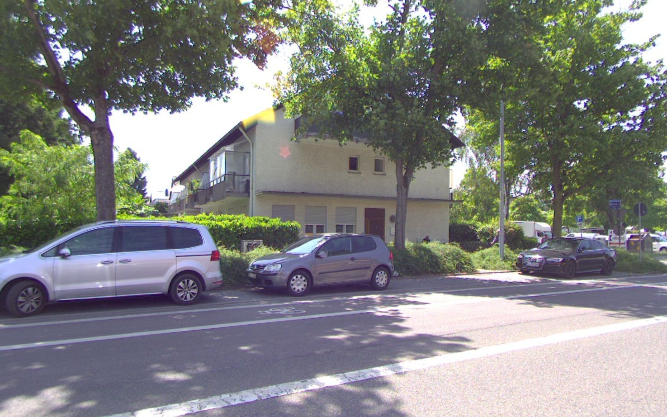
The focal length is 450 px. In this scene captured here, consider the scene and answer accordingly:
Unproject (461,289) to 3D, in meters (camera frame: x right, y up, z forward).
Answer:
(3.30, -2.02, 11.79)

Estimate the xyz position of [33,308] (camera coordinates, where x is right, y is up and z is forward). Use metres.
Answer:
(-5.53, -1.76, 7.72)

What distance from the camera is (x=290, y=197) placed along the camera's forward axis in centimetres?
2289

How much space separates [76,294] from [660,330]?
9683mm

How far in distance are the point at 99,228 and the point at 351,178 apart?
17335 mm

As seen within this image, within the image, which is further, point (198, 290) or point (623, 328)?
point (198, 290)

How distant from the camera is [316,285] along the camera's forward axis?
39.8ft

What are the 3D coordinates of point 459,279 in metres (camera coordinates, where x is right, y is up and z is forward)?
(3.94, -2.15, 14.35)

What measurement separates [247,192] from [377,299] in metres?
14.6

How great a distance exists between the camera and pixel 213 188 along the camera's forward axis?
24226mm

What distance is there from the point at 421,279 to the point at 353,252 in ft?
11.0

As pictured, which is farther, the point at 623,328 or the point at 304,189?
the point at 304,189

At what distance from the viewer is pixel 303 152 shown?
2328cm

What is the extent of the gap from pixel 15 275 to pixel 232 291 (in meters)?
4.56

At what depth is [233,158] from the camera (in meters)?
25.7

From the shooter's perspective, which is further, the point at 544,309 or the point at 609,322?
the point at 544,309

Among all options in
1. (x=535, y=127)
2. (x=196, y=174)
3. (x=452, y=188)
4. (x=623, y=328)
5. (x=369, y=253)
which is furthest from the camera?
(x=196, y=174)

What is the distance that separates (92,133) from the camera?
428 inches

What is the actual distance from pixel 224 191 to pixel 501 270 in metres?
13.2

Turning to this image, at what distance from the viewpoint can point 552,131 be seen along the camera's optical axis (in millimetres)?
20518

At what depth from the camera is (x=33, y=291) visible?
299 inches

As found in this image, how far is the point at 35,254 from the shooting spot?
757 centimetres

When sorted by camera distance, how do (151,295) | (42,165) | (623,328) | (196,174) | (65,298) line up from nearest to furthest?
1. (623,328)
2. (65,298)
3. (151,295)
4. (42,165)
5. (196,174)
